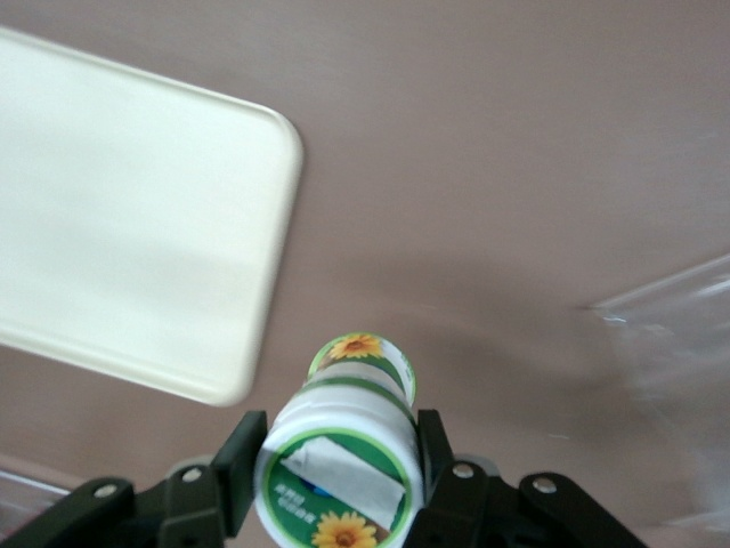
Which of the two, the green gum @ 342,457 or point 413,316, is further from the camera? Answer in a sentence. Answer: Of the green gum @ 342,457 and point 413,316, the one sitting further away is point 413,316.
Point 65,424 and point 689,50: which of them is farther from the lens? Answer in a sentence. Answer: Of the pair point 65,424 and point 689,50, the one farther out is point 65,424.
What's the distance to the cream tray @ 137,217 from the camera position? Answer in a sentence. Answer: The cream tray @ 137,217 sits 375 mm from the camera.
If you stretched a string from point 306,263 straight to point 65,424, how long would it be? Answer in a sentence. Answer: A string stretched from point 306,263 to point 65,424 would measure 300 mm.
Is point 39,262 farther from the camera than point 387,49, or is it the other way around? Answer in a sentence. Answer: Between point 39,262 and point 387,49, the object deeper in the scene is point 39,262.
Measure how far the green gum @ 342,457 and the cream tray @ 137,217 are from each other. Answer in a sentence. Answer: A string stretched from the green gum @ 342,457 to the cream tray @ 137,217 would measure 327 mm.
